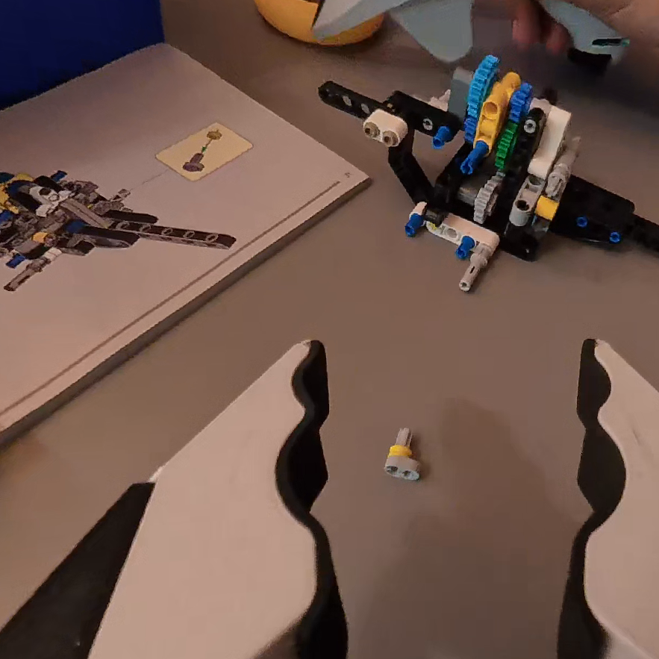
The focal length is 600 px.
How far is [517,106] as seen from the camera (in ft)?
0.760

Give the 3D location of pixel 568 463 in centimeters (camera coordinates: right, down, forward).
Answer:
(8.6, 4.8, 19.6)

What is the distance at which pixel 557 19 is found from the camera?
0.318m

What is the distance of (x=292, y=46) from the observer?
1.142 feet

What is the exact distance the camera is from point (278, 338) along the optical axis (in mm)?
231

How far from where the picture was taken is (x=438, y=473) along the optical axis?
0.639 ft

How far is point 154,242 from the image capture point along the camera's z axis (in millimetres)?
254

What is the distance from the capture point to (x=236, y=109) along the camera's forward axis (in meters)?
0.307

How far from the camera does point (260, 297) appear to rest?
243 millimetres

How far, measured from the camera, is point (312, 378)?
0.129 m
